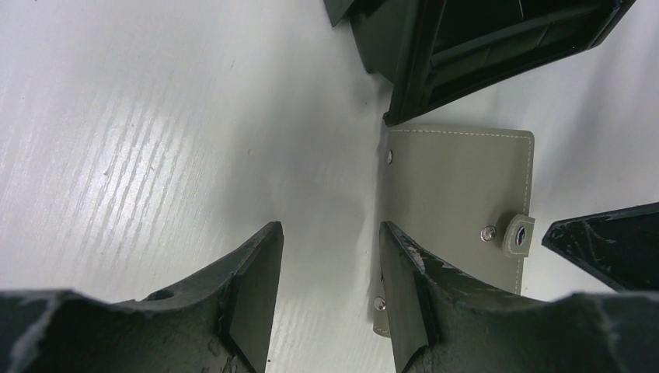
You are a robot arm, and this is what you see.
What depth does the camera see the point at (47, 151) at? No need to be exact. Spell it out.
Five inches.
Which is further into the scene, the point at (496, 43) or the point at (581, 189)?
The point at (581, 189).
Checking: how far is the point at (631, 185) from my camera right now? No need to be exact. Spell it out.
Nine inches.
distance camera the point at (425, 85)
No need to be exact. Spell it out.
Five inches.
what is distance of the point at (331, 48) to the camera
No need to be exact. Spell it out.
Six inches.
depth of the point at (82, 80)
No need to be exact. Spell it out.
Five inches.
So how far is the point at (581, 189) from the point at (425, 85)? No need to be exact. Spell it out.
Six inches.
